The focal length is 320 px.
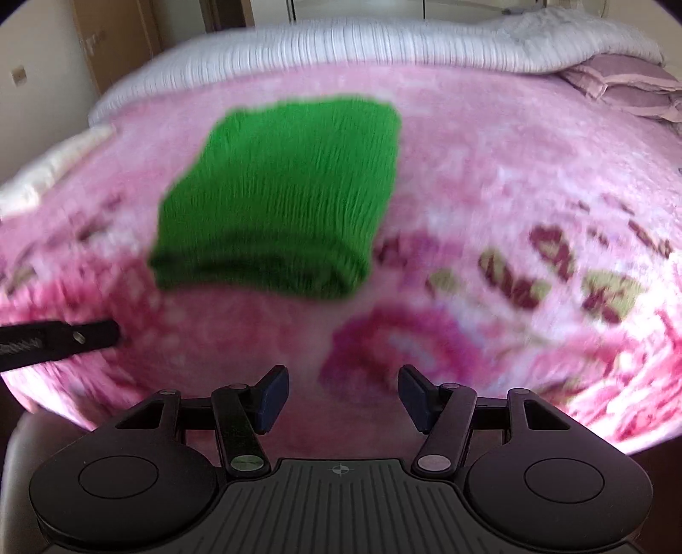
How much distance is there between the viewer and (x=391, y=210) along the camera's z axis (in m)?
0.251

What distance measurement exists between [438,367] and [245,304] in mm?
128

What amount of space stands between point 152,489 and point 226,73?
0.921 m

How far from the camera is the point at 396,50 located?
1.920 feet

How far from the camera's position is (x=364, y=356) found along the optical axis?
178 millimetres

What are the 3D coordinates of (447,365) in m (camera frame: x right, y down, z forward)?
(0.061, 0.038, 0.170)

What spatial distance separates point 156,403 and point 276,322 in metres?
0.121

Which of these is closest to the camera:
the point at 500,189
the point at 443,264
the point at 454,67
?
the point at 443,264

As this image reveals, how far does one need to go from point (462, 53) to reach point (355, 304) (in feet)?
2.471

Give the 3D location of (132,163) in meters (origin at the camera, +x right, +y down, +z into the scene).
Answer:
(-0.329, -0.213, 0.391)

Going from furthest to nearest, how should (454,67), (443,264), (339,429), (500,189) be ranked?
(454,67) → (500,189) → (443,264) → (339,429)

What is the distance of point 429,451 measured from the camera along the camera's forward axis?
0.205 feet

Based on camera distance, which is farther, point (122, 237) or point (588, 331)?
point (122, 237)

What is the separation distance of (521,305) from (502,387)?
0.060 m

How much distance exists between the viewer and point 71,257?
240 mm

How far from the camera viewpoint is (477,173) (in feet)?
0.900

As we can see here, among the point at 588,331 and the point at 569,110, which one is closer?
the point at 588,331

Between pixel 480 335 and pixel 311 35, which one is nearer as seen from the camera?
pixel 480 335

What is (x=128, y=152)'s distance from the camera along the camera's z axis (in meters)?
0.441

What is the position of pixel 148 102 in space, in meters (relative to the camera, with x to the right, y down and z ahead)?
(-0.575, -0.588, 0.689)

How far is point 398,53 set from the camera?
1.938 feet

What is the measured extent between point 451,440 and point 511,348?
0.429 feet

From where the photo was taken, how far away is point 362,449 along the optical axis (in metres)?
0.148
